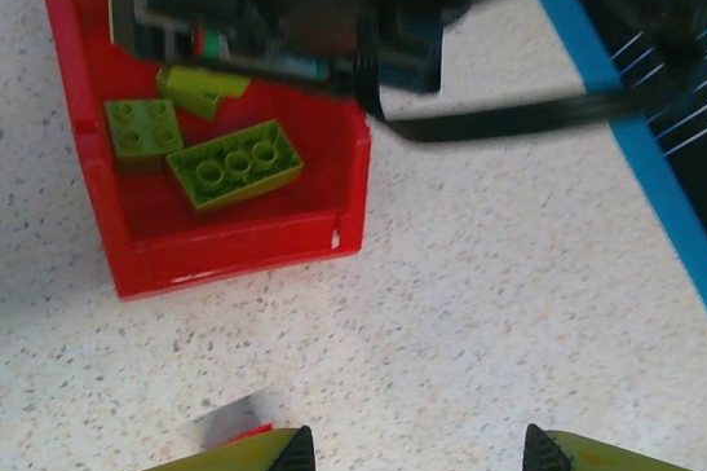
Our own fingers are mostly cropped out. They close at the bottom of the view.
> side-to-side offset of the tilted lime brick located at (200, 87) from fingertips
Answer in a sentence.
The lateral offset of the tilted lime brick located at (200, 87) from the gripper fingertips is 11.9 centimeters left.
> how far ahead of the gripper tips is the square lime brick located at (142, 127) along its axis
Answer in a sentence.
Along the gripper's pointing direction, the square lime brick located at (142, 127) lies ahead of the fingertips by 19.1 centimeters.
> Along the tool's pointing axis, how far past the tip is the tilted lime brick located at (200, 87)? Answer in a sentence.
The tilted lime brick located at (200, 87) lies ahead of the gripper tips, along the gripper axis, by 21.4 centimeters.
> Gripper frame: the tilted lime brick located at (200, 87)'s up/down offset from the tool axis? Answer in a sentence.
In the wrist camera image, the vertical offset of the tilted lime brick located at (200, 87) from the gripper's pointing line is 3.9 centimeters up.
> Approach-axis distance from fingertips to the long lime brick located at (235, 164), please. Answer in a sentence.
The remaining forward travel before the fingers are even with the long lime brick located at (235, 164) is 19.9 centimeters.
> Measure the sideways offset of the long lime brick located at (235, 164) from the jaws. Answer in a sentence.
The horizontal offset in the image from the tool tip to the long lime brick located at (235, 164) is 10.1 centimeters left.
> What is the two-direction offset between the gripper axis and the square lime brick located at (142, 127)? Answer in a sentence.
Aligning the claw with the square lime brick located at (142, 127) in the tool frame takes 14.3 centimeters left and 2.2 centimeters up.
